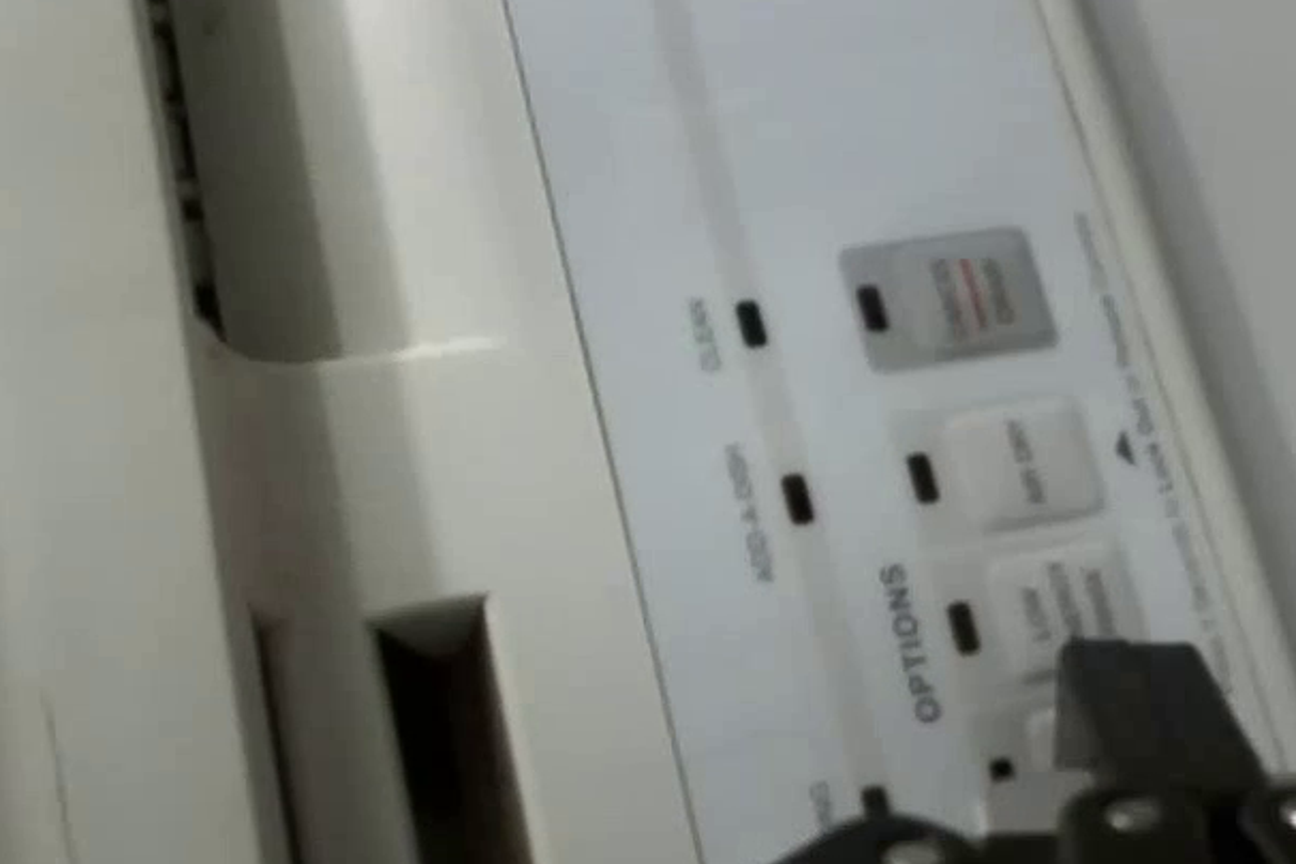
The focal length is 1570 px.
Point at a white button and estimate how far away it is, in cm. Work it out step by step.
Pixel: (1019, 445)
Opposite edges: (1011, 407), (1030, 523)
Size in the image = sqrt((1030 - 1011)**2 + (523 - 407)**2) = 118 px
Real size ~ 1.4 cm
Depth = focal length * real size / size in the image = 1570 * 1.4 / 118 = 18.6 cm
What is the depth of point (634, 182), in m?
0.185
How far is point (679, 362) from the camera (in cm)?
17.9
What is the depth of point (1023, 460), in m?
0.185
